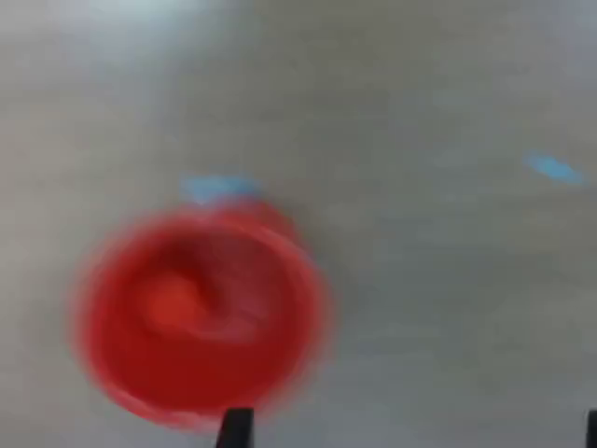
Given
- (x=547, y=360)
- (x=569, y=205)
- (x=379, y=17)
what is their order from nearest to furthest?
(x=379, y=17) → (x=569, y=205) → (x=547, y=360)

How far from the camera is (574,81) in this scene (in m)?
0.266

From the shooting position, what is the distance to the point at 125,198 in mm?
279

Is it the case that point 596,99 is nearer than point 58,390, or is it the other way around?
point 596,99

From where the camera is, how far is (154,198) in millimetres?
280

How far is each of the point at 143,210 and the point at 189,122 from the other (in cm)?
5.0

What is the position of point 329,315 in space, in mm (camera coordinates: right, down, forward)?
(17, 47, 299)

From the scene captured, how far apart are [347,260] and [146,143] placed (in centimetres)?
11.4

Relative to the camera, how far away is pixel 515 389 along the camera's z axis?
31.2 centimetres

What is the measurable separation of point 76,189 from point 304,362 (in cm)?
14.0

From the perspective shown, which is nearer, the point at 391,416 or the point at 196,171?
the point at 196,171

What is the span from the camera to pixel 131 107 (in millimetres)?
267

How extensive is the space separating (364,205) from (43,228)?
0.158 metres

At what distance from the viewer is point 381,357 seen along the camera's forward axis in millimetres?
306

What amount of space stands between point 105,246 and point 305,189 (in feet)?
0.341

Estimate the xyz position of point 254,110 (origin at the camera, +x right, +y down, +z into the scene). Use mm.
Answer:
(-20, -54, 268)

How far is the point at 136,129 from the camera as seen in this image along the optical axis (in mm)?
270

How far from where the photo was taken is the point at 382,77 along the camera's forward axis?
26.5cm

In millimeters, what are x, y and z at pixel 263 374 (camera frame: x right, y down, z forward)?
(-15, 65, 251)

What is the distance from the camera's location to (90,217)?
0.282 m

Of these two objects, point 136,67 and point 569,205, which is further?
point 569,205

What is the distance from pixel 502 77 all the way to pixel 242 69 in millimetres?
120

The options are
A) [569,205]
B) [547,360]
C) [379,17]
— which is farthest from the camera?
[547,360]
